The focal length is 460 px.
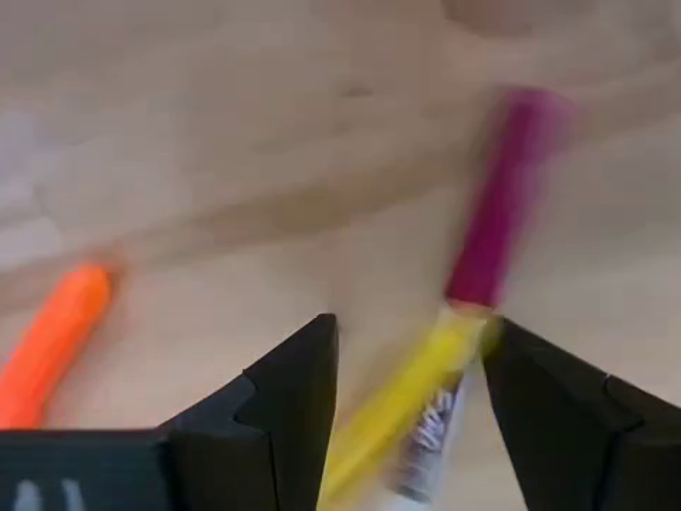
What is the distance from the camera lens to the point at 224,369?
0.385ft

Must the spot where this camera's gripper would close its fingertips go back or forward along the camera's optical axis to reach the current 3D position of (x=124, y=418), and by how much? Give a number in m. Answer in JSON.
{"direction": "forward", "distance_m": 0.021}

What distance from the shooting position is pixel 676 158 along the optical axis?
81mm

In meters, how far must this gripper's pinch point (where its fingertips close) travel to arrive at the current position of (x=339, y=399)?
0.03

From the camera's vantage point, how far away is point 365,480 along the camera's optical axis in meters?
0.13

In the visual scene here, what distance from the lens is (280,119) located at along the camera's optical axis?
86 millimetres

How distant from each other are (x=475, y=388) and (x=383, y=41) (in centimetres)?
8.1

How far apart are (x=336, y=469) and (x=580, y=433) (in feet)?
0.25

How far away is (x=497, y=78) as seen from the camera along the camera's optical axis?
0.08 m

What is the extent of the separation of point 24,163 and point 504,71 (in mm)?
94

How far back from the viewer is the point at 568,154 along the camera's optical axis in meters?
0.08

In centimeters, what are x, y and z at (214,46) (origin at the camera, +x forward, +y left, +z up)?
(8.2, 2.2, 3.6)

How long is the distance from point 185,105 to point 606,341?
103 millimetres

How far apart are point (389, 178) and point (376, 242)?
0.046 ft

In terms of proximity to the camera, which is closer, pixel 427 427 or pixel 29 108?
pixel 29 108

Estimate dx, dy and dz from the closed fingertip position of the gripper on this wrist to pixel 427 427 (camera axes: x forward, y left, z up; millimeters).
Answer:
(7, -3, -24)

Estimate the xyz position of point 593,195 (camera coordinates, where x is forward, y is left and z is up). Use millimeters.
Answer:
(86, -50, 12)

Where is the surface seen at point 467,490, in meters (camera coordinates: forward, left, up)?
(0.131, -0.037, -0.069)

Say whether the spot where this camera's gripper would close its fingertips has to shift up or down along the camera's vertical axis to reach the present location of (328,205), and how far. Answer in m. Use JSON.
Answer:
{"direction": "up", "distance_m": 0.030}

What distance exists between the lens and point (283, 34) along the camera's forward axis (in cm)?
7.9

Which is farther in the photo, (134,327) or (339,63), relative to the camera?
(134,327)

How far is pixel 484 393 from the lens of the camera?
112mm

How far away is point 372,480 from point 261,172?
9.0 cm

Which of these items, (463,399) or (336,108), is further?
(463,399)

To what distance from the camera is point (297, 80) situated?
0.270 feet
